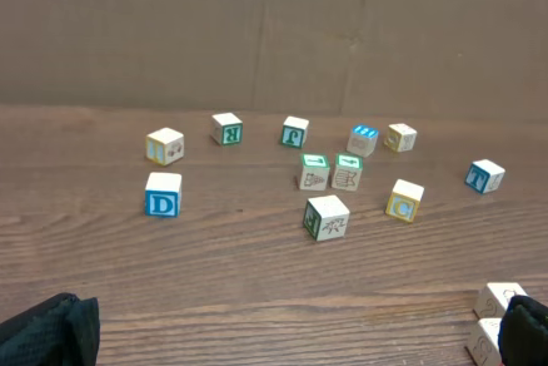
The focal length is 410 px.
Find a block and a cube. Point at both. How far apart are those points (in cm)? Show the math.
Block: pixel (325, 221), depth ≈ 37.3 cm
Cube: pixel (484, 177), depth ≈ 50.2 cm
Offset in the image plane ≈ 21.5 cm
Depth offset = 50.2 − 37.3 = 12.9 cm
Total distance = √(offset in the image plane² + depth offset²) = √(21.5² + 12.9²) = 25.1 cm
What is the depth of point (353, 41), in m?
0.62
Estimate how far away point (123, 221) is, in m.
0.37
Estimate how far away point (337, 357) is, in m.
0.28
